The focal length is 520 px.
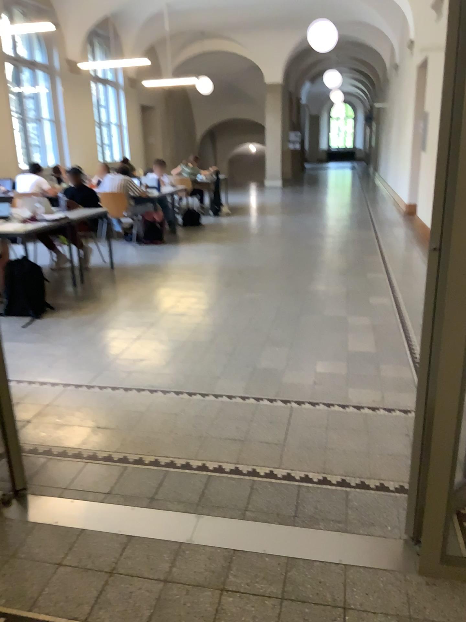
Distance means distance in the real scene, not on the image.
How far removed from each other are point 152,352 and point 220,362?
1.77 feet

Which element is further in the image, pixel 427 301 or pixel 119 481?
pixel 119 481

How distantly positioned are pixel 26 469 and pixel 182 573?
1018mm

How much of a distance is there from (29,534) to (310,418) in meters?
1.50

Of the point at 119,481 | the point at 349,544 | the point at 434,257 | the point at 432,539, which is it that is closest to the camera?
the point at 434,257

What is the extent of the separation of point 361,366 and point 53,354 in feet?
7.19

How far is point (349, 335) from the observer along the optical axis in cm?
398

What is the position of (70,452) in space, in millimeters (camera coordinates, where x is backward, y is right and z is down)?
(-2551, -797, 728)

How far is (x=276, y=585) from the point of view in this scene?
1.76 metres

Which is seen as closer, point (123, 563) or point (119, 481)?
point (123, 563)

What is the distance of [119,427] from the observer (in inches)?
110

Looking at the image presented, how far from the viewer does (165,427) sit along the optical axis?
9.11ft

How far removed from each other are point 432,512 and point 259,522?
661 mm

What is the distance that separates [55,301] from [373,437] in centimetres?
335

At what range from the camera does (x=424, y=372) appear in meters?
1.72

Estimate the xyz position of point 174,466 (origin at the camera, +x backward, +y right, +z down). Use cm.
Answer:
(-243, -27, 76)

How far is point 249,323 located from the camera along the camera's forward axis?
4.29 m

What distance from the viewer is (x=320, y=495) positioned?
219cm

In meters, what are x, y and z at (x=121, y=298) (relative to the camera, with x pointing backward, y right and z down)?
(-4.93, -1.05, -0.05)

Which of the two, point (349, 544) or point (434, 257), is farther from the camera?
point (349, 544)

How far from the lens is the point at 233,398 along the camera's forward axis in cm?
309

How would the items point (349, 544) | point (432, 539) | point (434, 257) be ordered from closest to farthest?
point (434, 257)
point (432, 539)
point (349, 544)

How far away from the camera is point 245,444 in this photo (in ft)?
8.55
